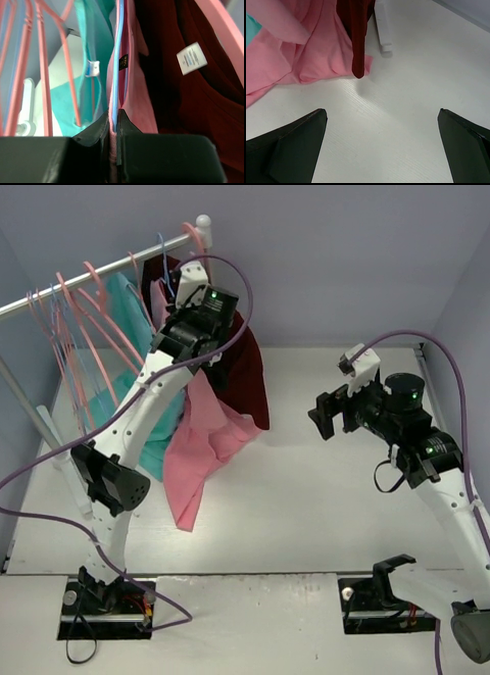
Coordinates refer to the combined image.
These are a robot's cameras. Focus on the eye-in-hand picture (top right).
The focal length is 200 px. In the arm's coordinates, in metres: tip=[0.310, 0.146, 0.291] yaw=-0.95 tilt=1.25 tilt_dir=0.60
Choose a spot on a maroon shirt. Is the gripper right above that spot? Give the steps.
Maroon shirt: pixel (356, 17)
Spot straight below the gripper: (373, 147)
Offset right in the picture ~ -0.032 m
Offset up in the picture ~ 0.165 m
Picture right, in the arm's axes = (cos(yaw), sin(yaw)) = (cos(-0.95), sin(-0.95)) = (0.582, -0.813)
Picture up, in the arm's axes = (-sin(yaw), cos(yaw)) = (0.813, 0.582)
Move = offset right * picture right + offset up * picture up = -0.032 * (0.582, -0.813) + 0.165 * (0.813, 0.582) = (0.116, 0.122) m
Goal = tip + move = (0.310, 0.146) + (0.116, 0.122) = (0.426, 0.268) m
Length of the move = sqrt(0.116**2 + 0.122**2) = 0.168 m
Lined up (within 0.02 m)? 0.168 >= 0.02, so no
